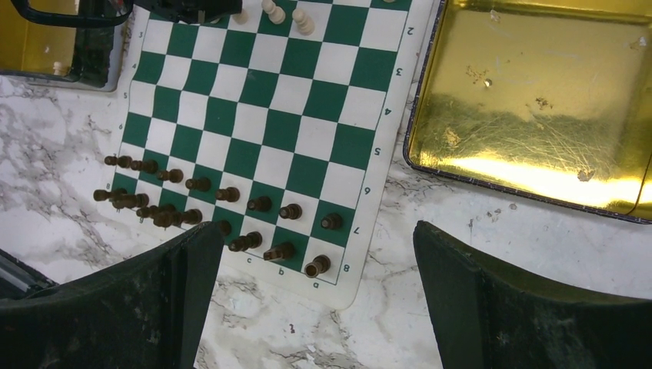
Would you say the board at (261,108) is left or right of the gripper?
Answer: left
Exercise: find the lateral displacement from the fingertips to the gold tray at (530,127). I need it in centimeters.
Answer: 16.7 to the right
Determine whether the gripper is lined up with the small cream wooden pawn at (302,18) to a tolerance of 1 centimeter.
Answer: no
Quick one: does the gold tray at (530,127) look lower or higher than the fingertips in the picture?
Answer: higher
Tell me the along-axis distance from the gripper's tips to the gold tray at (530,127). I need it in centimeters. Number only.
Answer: 12.4
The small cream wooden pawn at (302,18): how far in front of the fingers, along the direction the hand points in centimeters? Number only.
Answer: 24.0
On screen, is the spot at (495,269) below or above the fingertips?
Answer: below
